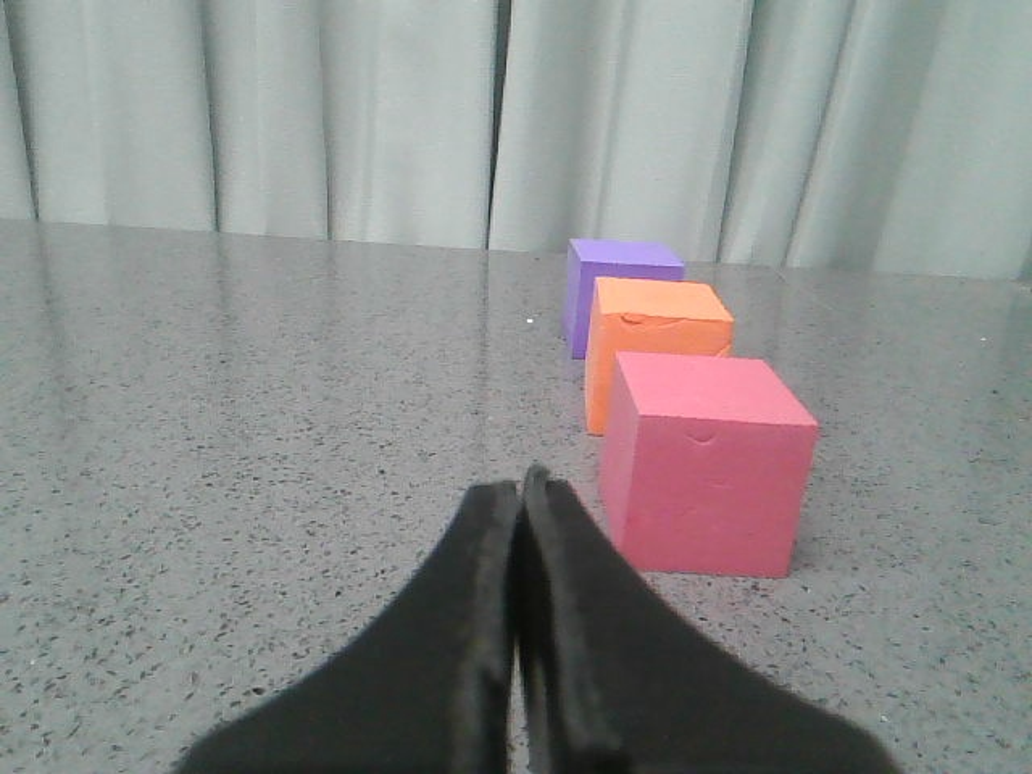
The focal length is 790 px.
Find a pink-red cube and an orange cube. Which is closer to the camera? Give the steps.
Pink-red cube: pixel (707, 450), depth ≈ 26.4 cm
Orange cube: pixel (639, 315), depth ≈ 35.8 cm
Comparison: 26.4 < 35.8
Closer to the camera: pink-red cube
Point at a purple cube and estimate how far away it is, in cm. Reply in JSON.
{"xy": [592, 258], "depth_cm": 45.4}
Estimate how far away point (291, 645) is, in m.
0.23
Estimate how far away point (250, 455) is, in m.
0.34
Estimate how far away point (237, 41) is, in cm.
63.9
